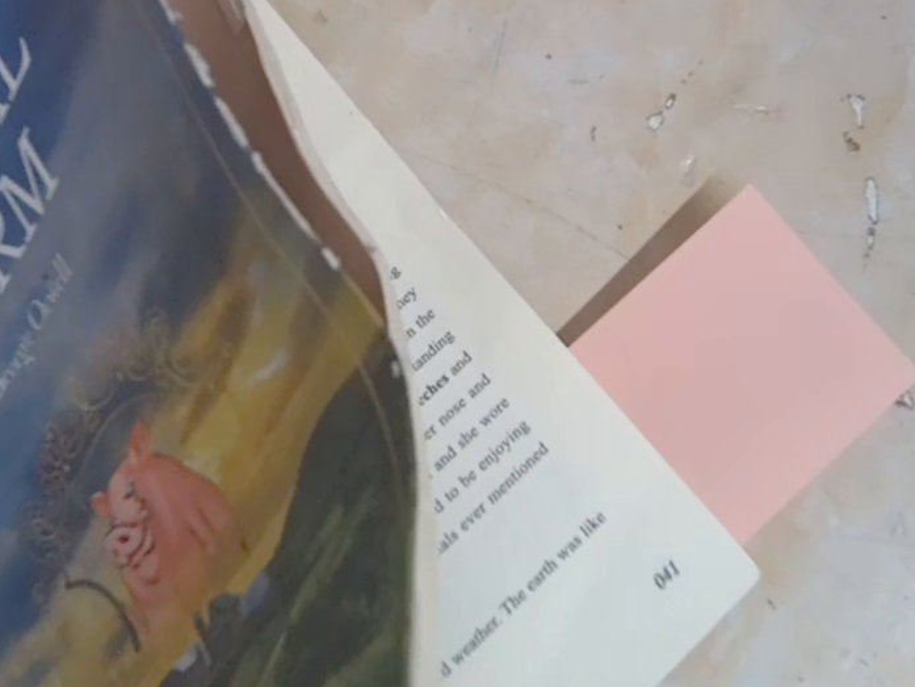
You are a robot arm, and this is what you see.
Input: To avoid crossing, the arm entering from the image's left edge should take which object, the pink sticky note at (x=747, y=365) or the blue paperback book?
Output: the blue paperback book
Input: Of the pink sticky note or the page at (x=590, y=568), which would a right-moving sweep hit last?
Output: the pink sticky note
Input: Split the photo with one vertical cut so the blue paperback book and the page land in different parts: is the blue paperback book in the left or right part?
Output: left
